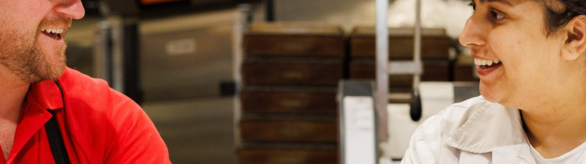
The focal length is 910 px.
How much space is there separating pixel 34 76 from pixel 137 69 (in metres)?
3.74

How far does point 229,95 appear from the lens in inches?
196

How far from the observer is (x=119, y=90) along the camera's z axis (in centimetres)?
526

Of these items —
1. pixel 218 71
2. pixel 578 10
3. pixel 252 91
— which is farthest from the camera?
pixel 218 71

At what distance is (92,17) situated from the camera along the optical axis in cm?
543

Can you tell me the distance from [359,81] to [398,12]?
1.47 metres

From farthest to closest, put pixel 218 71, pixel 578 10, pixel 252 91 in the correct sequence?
pixel 218 71
pixel 252 91
pixel 578 10

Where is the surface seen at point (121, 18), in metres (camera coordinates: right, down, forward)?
(-1.01, -0.38, 5.36)

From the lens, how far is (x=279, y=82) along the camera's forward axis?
4.14m

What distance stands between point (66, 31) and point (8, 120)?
19 centimetres

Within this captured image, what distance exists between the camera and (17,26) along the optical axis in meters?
1.58

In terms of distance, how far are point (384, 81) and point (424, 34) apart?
1.03 meters

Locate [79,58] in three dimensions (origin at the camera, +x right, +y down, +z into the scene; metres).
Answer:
(-1.28, -0.14, 5.47)

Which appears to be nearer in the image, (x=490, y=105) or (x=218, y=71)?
(x=490, y=105)

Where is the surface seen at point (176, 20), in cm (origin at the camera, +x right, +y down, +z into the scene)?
(-67, -35, 522)

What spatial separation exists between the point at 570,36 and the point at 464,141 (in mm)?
270

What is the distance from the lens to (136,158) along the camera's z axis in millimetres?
1723

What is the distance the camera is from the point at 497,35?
4.87 feet

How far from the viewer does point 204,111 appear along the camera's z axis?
5.08 m

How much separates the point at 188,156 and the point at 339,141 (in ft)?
5.07

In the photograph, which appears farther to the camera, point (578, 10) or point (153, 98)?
point (153, 98)

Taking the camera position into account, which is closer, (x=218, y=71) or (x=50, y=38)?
(x=50, y=38)

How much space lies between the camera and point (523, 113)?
1636mm
